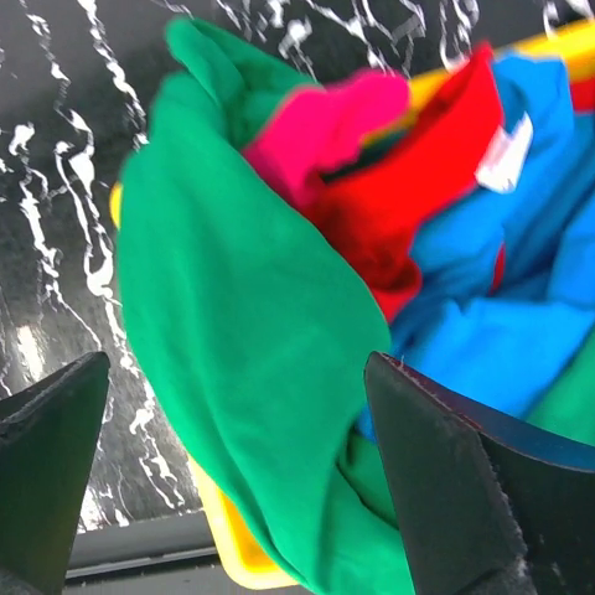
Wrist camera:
Q: How far forward must the end effector still travel before its fingertips draw level with the cloth at x=253, y=325, in cm? Leave out the unit.
A: 4.1
Q: Tell me the sideways offset of the cloth at x=253, y=325 relative to the end effector. (in cm) Leave out the unit. Count right as positive.
A: +0.7
